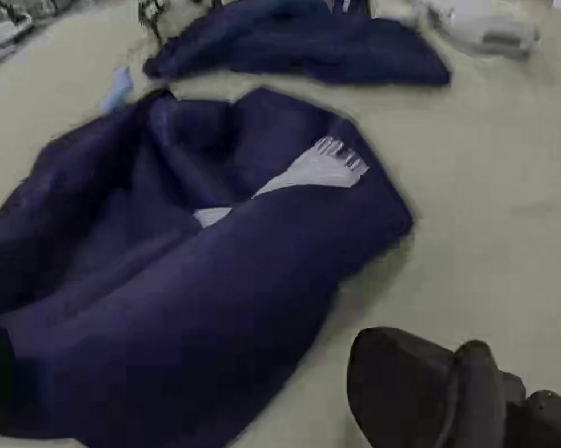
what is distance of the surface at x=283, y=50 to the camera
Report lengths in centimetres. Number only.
33.7
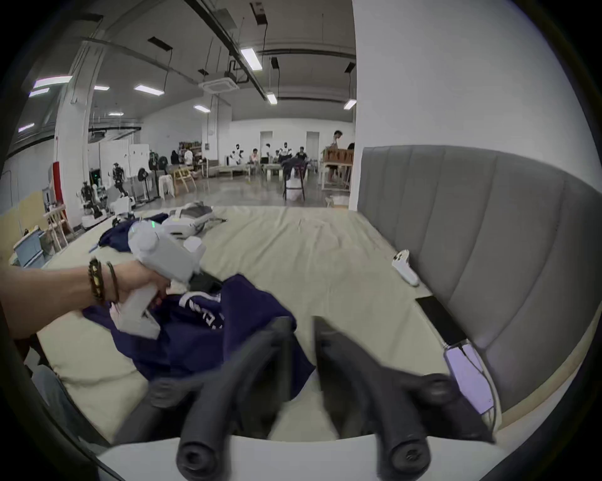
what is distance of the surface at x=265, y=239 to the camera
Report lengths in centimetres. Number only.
62.7
